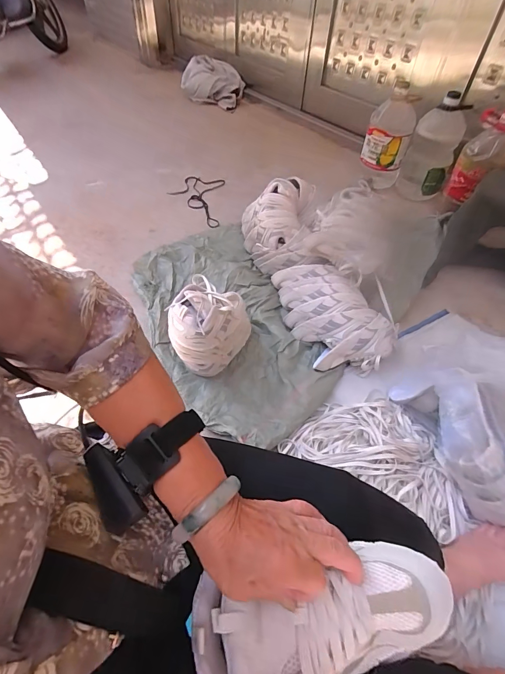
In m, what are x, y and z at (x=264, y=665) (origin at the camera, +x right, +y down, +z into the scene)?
(0.008, 0.244, 0.263)

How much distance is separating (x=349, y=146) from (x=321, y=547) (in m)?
1.753

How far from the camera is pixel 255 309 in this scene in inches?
39.01

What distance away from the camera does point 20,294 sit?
0.708 feet

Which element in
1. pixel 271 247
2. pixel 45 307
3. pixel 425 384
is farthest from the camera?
pixel 271 247

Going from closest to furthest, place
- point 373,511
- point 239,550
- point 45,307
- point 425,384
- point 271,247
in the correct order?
point 45,307 < point 239,550 < point 373,511 < point 425,384 < point 271,247

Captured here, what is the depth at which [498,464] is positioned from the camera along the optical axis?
573mm

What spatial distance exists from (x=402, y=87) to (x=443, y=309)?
759 millimetres

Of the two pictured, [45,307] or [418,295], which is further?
[418,295]

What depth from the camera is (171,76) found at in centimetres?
217.9

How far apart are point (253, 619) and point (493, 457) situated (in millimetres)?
486

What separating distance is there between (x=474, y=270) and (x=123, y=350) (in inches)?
46.24

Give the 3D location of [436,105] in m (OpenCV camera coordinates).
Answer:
(0.603, -0.769, 1.178)

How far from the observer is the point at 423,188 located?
52.25 inches

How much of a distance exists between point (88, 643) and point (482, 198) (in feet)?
4.036

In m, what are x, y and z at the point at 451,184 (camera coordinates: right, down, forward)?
(0.661, -0.512, 1.200)

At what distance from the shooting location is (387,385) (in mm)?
843

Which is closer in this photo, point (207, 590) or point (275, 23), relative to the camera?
point (207, 590)

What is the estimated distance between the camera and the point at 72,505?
0.860 ft

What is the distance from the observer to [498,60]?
3.925 feet

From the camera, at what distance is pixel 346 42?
1.655 meters

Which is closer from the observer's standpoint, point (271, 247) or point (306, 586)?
point (306, 586)

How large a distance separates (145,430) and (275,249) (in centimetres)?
84.8
